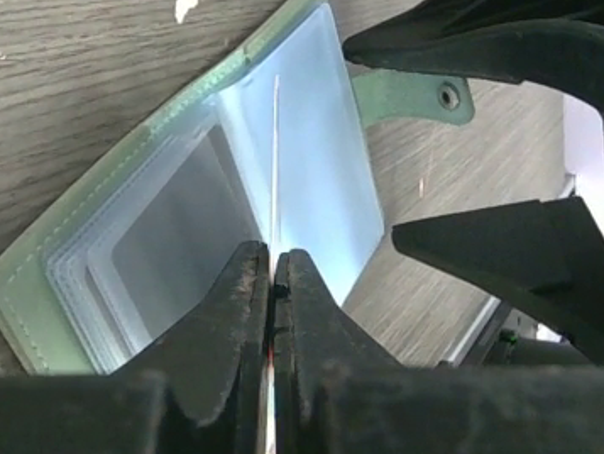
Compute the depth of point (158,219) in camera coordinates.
17.9 cm

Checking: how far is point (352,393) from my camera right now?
3.5 cm

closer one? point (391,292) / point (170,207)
point (170,207)

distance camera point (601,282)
25.2 cm

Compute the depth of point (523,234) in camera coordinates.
27.8 cm

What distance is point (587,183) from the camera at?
69.1 cm

